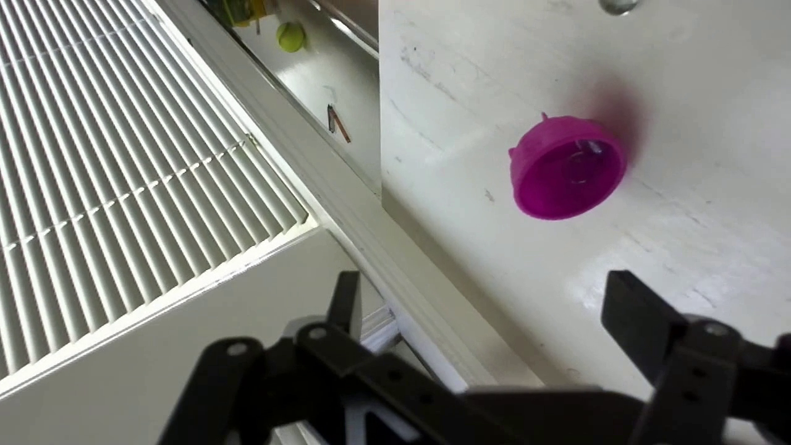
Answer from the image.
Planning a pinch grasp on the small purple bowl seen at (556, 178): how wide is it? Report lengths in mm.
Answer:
The breadth of the small purple bowl seen at (556, 178) is about 59 millimetres.
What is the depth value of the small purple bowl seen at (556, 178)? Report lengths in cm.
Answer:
The small purple bowl seen at (556, 178) appears at a camera distance of 26.1 centimetres.
